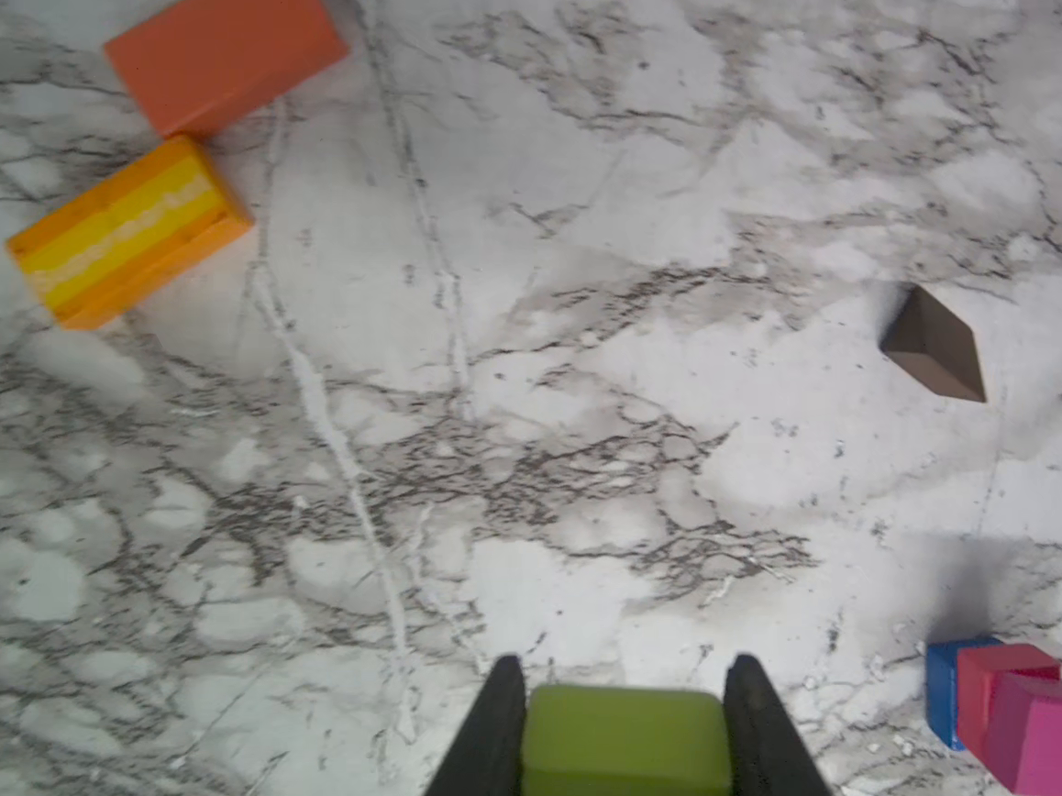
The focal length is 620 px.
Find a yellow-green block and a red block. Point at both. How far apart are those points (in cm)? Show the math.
Yellow-green block: at (624, 751), depth ≈ 7.3 cm
Red block: at (984, 663), depth ≈ 21.2 cm
Offset across the image ≈ 13.7 cm
Depth offset = 21.2 − 7.3 = 13.9 cm
Straight-line distance = √(offset across the image² + depth offset²) = √(13.7² + 13.9²) = 19.5 cm
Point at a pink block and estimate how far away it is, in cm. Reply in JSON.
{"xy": [1051, 717], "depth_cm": 19.2}
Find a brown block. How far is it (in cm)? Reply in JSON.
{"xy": [929, 342], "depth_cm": 20.9}
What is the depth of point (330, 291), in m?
0.203
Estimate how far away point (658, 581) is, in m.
0.220
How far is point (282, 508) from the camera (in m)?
0.203
